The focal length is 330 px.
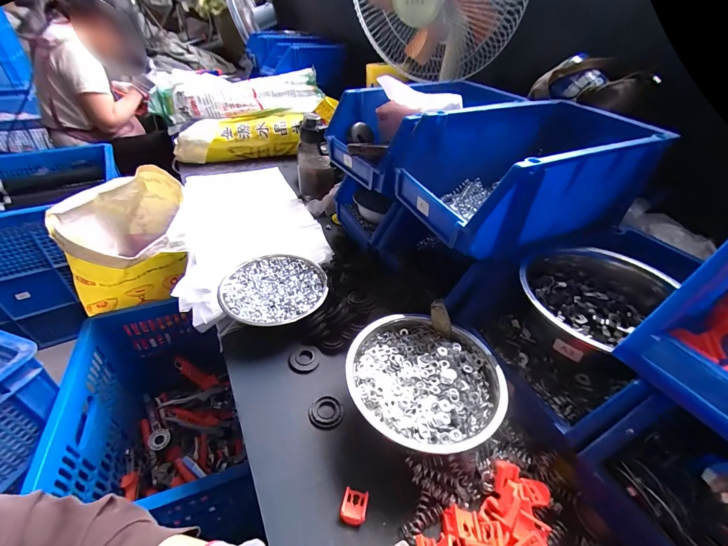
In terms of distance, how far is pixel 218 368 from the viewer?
0.973 metres

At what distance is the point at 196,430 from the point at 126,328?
1.063ft

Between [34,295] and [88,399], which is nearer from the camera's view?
[88,399]

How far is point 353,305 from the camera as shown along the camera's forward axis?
51.3 centimetres

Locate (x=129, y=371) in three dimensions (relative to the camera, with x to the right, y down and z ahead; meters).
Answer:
(-0.634, 0.265, 0.882)

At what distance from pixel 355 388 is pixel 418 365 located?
8.7 centimetres

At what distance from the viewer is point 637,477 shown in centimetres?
30.2

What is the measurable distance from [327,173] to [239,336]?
545 millimetres

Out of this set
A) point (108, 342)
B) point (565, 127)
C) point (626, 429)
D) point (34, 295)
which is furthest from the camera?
point (34, 295)

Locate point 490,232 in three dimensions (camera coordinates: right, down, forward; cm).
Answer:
(15.9, -5.2, 41.1)

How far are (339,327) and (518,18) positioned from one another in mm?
767

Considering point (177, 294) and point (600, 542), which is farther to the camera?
point (177, 294)

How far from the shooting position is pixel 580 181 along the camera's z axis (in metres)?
0.423

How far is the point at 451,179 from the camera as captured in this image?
1.973 feet

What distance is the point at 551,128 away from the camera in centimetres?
61.0

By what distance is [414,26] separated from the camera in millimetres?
797

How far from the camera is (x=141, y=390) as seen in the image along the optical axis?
909 millimetres

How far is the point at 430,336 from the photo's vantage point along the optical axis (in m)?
0.456

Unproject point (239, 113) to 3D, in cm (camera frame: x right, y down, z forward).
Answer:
(-43.6, -56.0, 114.3)

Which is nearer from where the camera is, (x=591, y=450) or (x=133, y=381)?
(x=591, y=450)

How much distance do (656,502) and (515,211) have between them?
31.1cm

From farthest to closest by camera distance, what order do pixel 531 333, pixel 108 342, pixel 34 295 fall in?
pixel 34 295 → pixel 108 342 → pixel 531 333

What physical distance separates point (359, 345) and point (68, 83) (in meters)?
1.518
